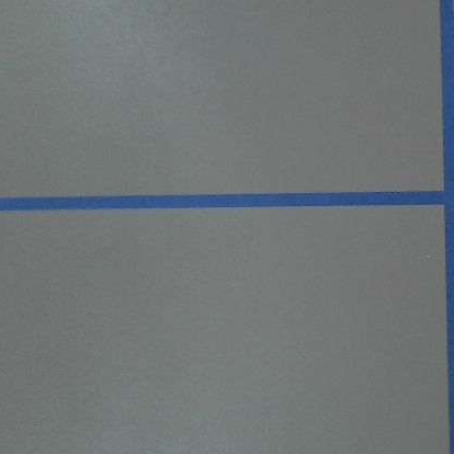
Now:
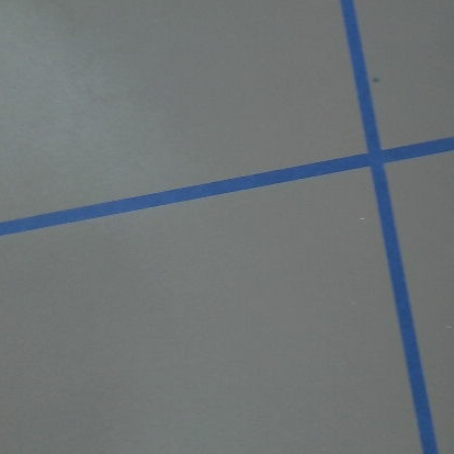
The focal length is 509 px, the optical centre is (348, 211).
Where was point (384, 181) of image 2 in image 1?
out of view
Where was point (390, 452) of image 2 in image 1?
out of view
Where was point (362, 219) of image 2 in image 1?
[429, 256]
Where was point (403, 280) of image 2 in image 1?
out of view
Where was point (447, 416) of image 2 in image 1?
out of view
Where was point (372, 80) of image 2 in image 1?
out of view
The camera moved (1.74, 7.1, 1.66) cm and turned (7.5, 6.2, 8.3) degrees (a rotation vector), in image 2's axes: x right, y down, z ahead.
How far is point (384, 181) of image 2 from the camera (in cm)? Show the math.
Same point in image 1: out of view, so can't triangulate
Depth by eye ~ 36.6 cm
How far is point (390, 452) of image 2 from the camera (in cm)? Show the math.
Same point in image 1: out of view, so can't triangulate
Depth by eye ~ 34.0 cm
